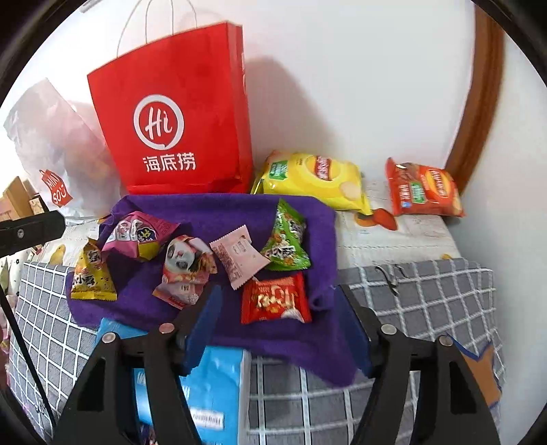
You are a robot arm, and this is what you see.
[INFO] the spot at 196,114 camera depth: 8 in
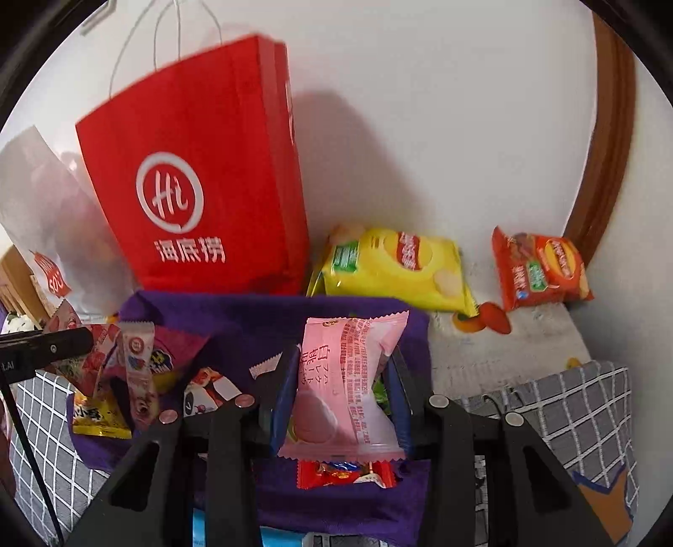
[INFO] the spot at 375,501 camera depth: 5 in
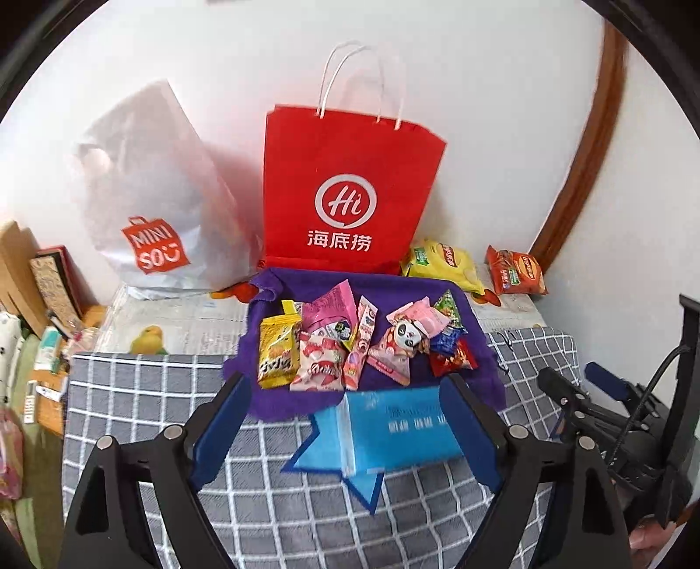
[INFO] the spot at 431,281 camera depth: 18 in
